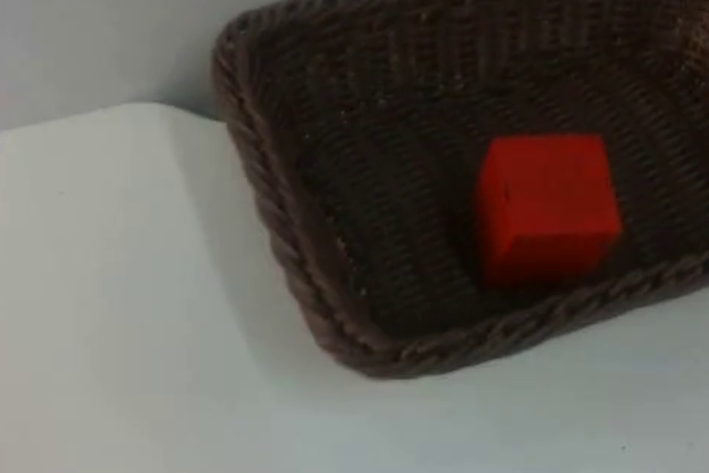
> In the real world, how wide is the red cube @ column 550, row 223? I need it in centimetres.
6.1 centimetres
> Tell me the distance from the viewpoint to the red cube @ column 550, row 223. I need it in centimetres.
38.7 centimetres
